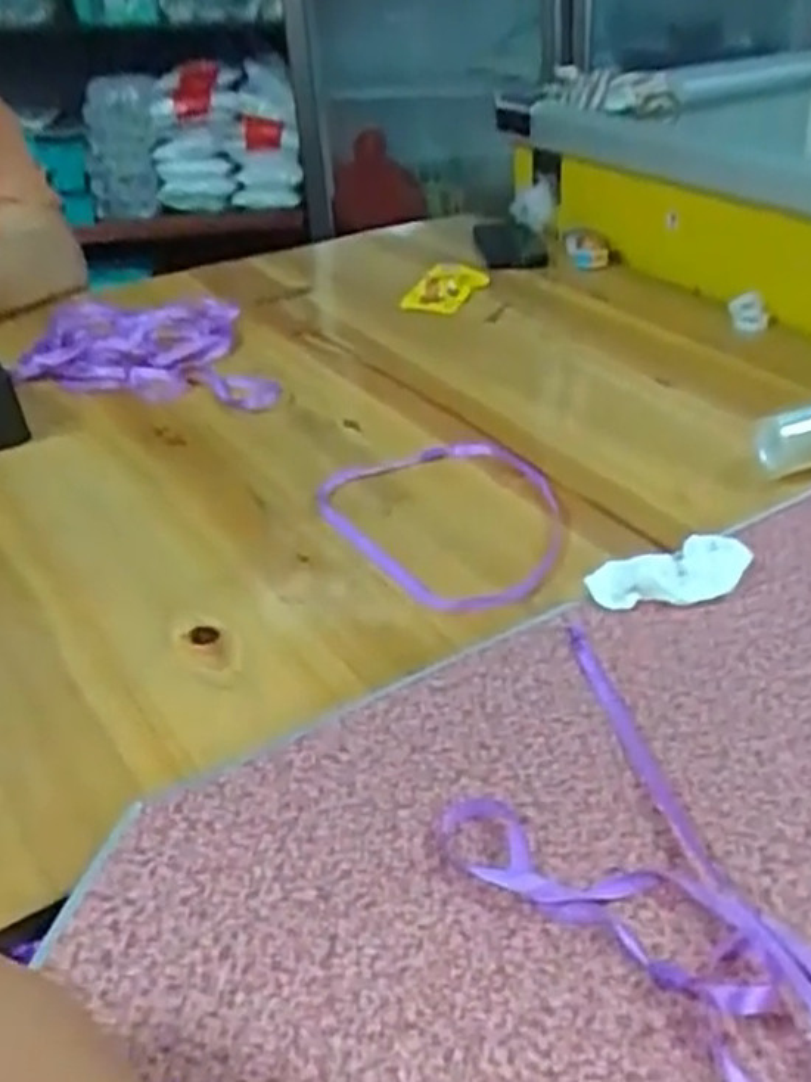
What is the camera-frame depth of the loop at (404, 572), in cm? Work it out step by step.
Opposite edges: (319, 514), (562, 514)
True size parallel to the image plane ≈ 18.2 cm
Apparent size = 562 - 319 = 243 px
Focal length ≈ 980 px
Depth = focal length × true size / apparent size = 980 × 18.2 / 243 = 73.4 cm
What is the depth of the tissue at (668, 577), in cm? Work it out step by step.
Opposite edges: (592, 600), (751, 550)
True size parallel to the image plane ≈ 10.2 cm
Apparent size = √((751 - 592)² + (600 - 550)²) = 167 px
Depth = focal length × true size / apparent size = 980 × 10.2 / 167 = 59.9 cm
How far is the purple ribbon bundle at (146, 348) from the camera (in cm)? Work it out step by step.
Opposite edges: (14, 365), (280, 393)
True size parallel to the image plane ≈ 28.0 cm
Apparent size = √((280 - 14)² + (393 - 365)²) = 267 px
Depth = focal length × true size / apparent size = 980 × 28.0 / 267 = 102.8 cm
